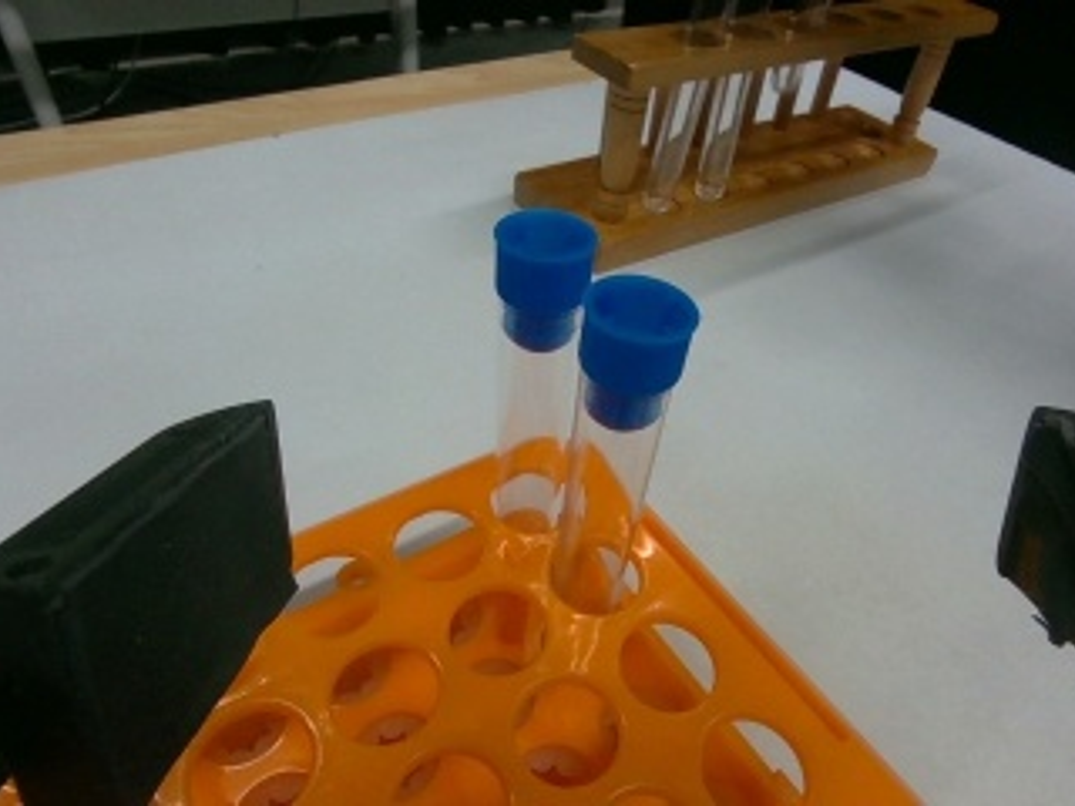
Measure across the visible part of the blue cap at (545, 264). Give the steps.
True size ≈ 2.3 cm
Opposite edges: (545, 209), (545, 350)
Apparent size = 350 - 209 = 141 px
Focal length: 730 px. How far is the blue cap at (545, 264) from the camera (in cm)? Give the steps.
Distance = focal length * true size / apparent size = 730 * 2.3 / 141 = 11.9 cm
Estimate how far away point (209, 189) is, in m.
0.325
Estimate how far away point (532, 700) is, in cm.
12.9
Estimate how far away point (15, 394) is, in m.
0.228
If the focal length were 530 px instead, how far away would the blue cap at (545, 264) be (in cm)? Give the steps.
Distance = focal length * true size / apparent size = 530 * 2.3 / 141 = 8.6 cm
